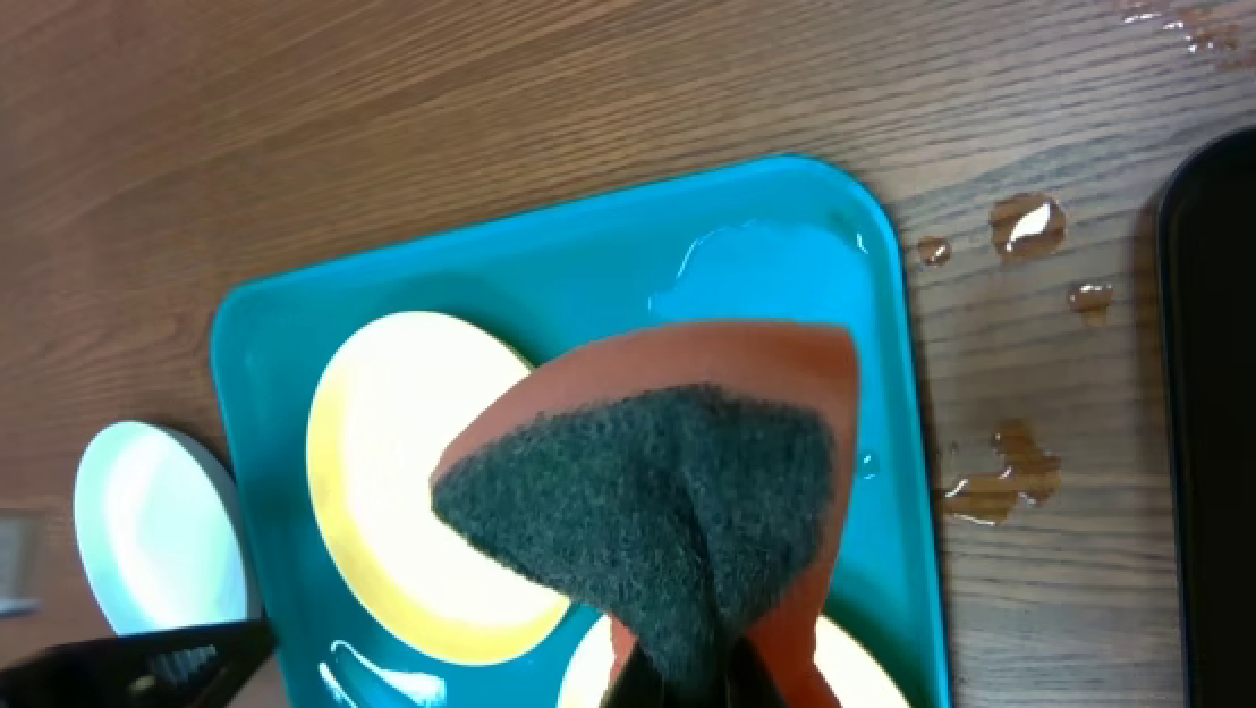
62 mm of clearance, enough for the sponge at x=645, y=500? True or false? True.
